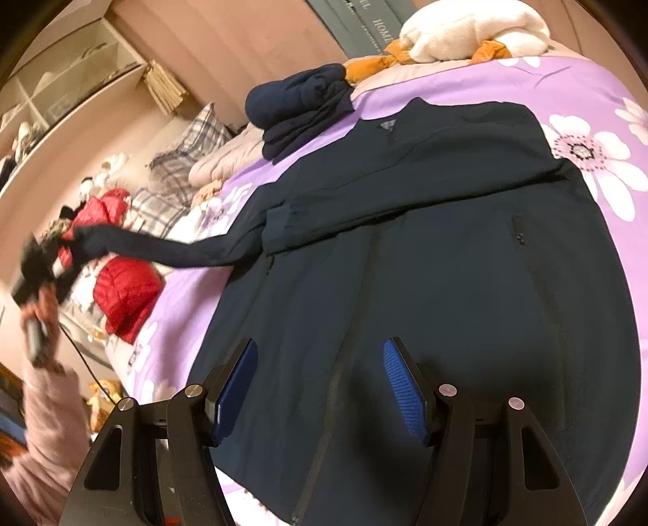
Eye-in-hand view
[INFO] point x=462, y=121 depth (from camera): 301 mm
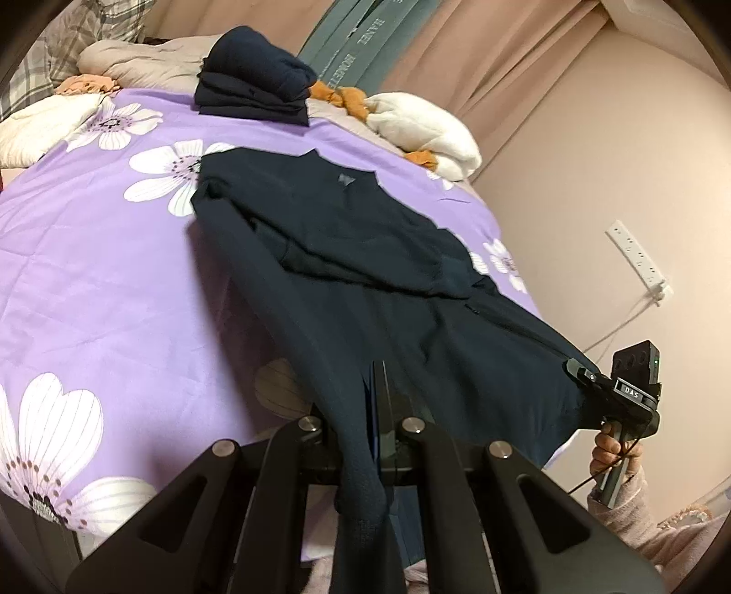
[INFO] point x=267, y=309 depth (from camera): 132 mm
